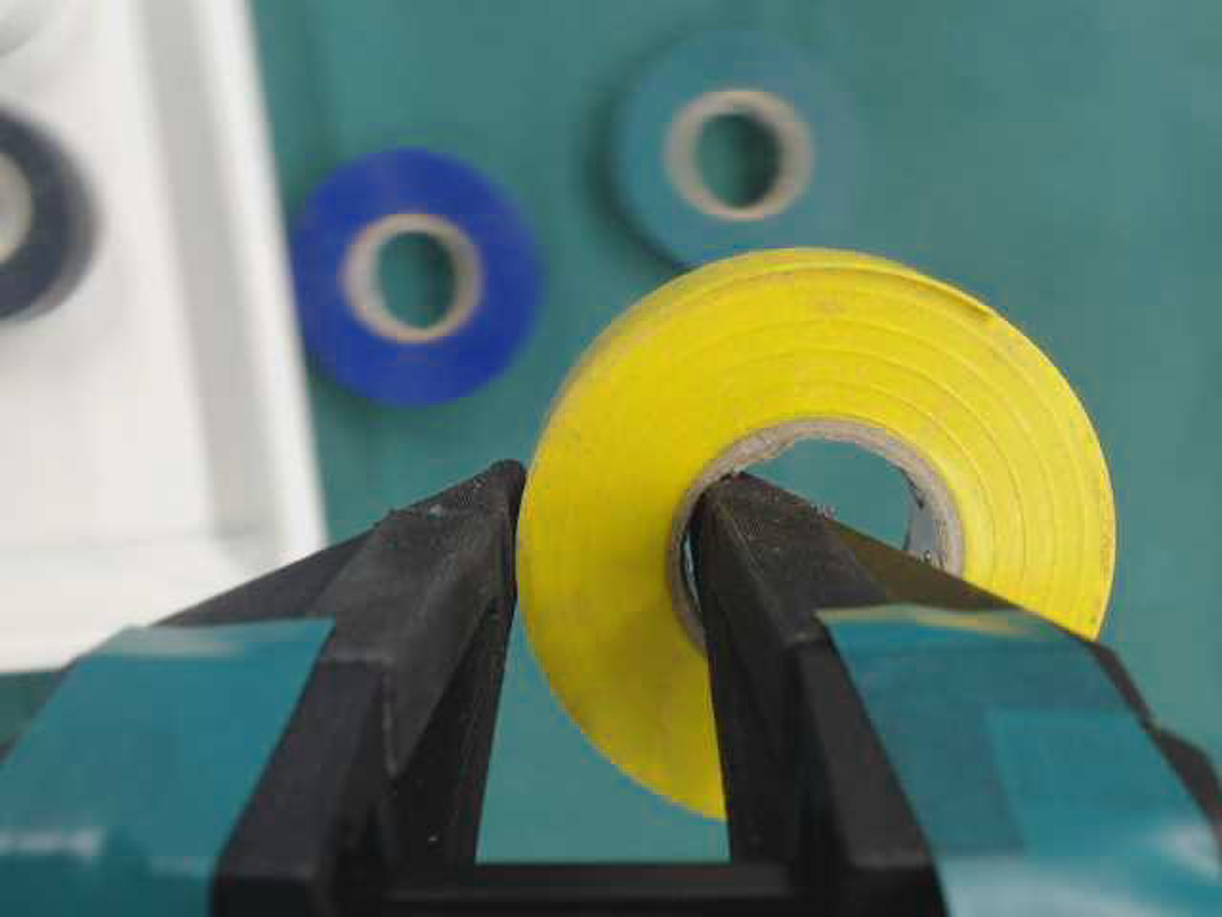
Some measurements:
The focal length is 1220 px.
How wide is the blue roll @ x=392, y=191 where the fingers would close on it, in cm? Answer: 7.2
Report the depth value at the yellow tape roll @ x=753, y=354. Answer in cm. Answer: 13.5
